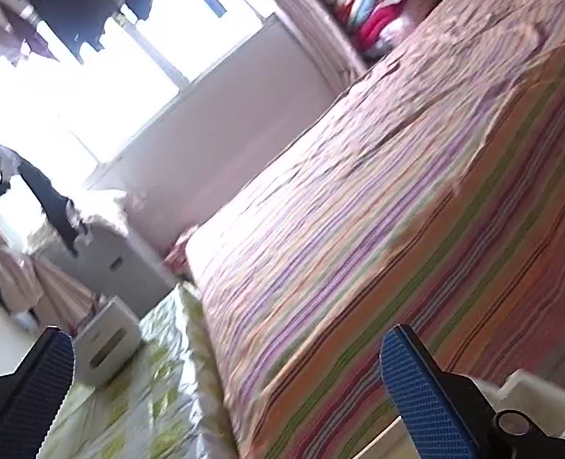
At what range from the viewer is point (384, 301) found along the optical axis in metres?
0.419

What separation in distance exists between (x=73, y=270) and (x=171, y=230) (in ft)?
2.830

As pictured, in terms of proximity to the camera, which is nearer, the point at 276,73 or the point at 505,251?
the point at 505,251

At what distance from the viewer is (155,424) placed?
20.56 inches

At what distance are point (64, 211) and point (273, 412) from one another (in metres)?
1.905

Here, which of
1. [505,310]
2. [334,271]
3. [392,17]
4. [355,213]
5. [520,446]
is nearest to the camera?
[520,446]

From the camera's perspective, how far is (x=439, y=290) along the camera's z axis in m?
0.423

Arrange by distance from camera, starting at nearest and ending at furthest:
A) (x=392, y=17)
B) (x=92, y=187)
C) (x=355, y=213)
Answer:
(x=355, y=213)
(x=392, y=17)
(x=92, y=187)

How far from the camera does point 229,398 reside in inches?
20.42

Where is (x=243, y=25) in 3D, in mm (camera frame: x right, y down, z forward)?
(-242, -1422, 2851)

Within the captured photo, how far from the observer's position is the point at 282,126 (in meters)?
2.945

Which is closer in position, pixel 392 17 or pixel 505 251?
pixel 505 251

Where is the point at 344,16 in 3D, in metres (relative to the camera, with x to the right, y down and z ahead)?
(0.433, -1.368, 2.613)

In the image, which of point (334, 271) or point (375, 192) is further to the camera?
point (375, 192)

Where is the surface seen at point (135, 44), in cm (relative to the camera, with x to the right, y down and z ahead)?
(-95.4, -123.6, 265.0)

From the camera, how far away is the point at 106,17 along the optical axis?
6.918 feet

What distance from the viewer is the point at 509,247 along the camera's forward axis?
43.6 cm

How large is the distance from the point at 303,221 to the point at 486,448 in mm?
693

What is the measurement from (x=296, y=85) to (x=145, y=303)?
1.749 m

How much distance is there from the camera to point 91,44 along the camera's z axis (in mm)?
2237

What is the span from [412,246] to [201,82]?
2648 mm

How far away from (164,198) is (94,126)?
2.206ft

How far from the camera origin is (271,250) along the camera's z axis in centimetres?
77.7
